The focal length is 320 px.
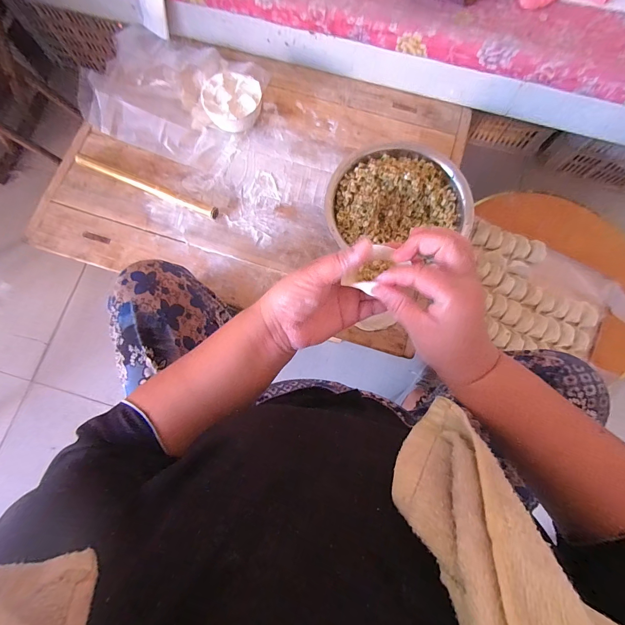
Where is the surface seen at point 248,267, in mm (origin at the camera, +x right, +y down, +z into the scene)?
(-125, -88, 622)

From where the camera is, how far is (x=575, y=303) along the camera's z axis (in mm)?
708

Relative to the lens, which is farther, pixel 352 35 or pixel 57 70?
pixel 57 70

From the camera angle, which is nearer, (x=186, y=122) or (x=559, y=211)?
(x=186, y=122)

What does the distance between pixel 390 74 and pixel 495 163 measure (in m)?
0.577

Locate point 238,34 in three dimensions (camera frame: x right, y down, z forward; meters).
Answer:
(-0.158, -0.595, 0.677)

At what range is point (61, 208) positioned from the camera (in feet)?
2.096

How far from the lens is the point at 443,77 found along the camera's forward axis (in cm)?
66.0

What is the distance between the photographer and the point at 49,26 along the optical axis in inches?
35.24

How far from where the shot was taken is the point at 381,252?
322 mm

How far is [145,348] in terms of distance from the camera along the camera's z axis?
395mm

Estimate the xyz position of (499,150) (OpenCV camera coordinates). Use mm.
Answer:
(600, -522, 1017)

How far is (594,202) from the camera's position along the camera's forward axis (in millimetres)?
1034

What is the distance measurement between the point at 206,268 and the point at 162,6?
1.810 ft

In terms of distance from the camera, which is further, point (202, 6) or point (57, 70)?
point (57, 70)

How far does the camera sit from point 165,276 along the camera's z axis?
0.424 meters

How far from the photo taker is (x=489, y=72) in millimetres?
619

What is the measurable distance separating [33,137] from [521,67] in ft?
4.364

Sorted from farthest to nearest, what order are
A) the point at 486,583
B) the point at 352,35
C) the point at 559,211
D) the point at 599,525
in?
the point at 559,211 > the point at 352,35 > the point at 599,525 > the point at 486,583

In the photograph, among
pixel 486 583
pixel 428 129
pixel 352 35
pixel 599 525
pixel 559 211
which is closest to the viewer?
pixel 486 583

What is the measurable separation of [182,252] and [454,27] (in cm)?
65.8

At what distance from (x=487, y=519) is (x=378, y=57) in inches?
31.41

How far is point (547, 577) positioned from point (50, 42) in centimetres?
155.3
